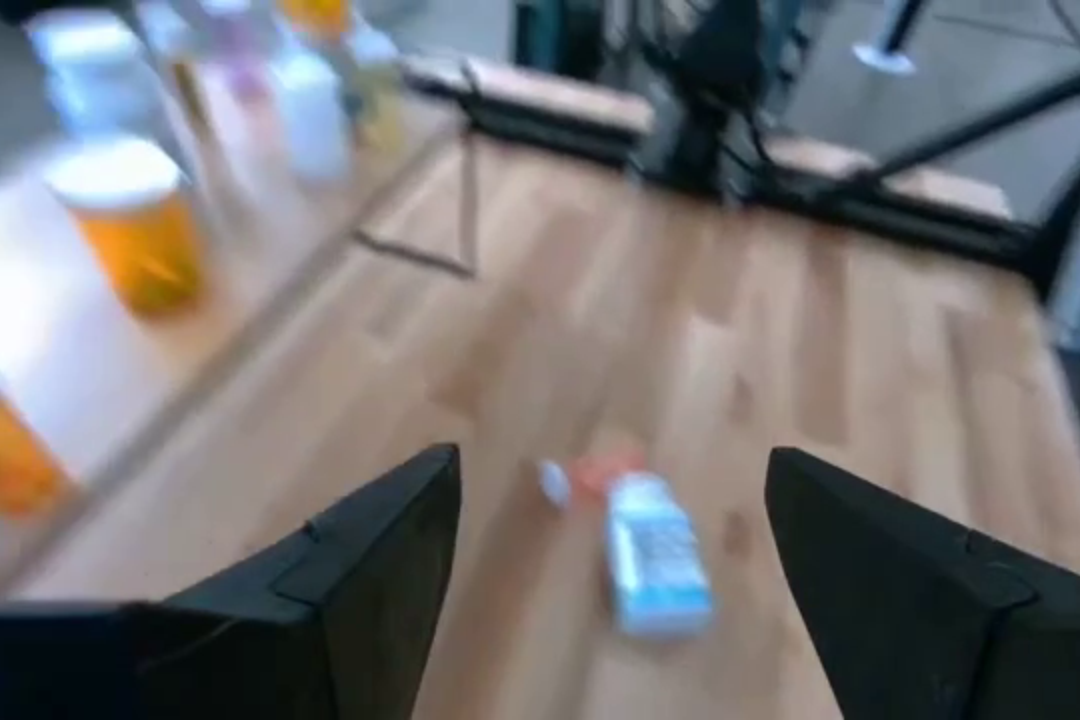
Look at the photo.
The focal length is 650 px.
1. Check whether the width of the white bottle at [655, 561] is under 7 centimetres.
yes
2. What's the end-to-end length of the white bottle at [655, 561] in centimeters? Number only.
9.3
